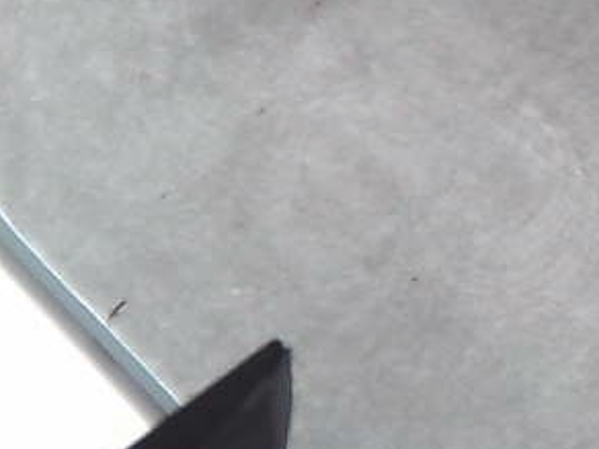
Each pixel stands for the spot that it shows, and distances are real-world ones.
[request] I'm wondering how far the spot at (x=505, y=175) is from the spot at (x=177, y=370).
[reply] The distance is about 137mm.
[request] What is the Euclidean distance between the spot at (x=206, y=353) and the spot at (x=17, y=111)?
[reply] The distance is about 147mm.
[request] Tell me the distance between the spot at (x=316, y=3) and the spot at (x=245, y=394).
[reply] That's roughly 283mm.
